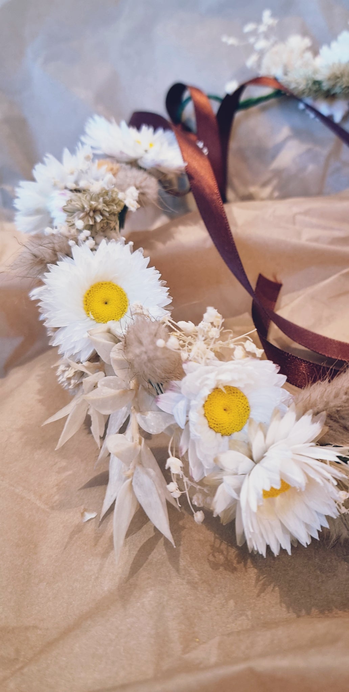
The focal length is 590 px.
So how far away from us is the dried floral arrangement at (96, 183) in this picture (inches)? 8.6 inches.
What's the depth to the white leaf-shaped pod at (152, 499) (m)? 0.170 metres.
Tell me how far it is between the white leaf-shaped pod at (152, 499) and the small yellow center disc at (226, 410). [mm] 36 millimetres.
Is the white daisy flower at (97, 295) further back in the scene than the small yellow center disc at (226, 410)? Yes.
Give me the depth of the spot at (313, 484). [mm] 158 millimetres.
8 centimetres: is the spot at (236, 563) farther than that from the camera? Yes.
